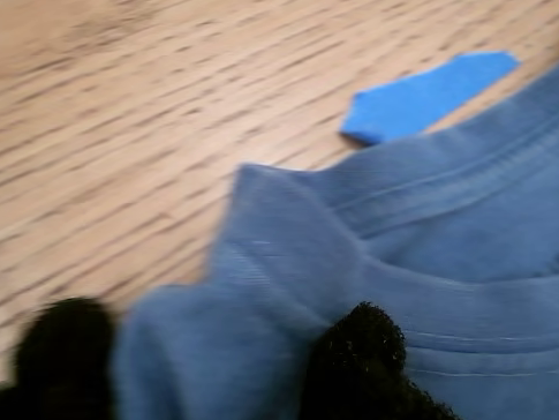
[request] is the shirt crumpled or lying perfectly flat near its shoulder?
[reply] it's a bit crumpled, with a fold sticking up near the shoulder.
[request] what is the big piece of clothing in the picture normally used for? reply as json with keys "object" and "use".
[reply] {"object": "shirt", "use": "wearing on the upper body"}
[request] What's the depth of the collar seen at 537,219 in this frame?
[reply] 0.108 m.
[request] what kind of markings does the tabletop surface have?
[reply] it has a wood grain pattern with darker streaks running across it.
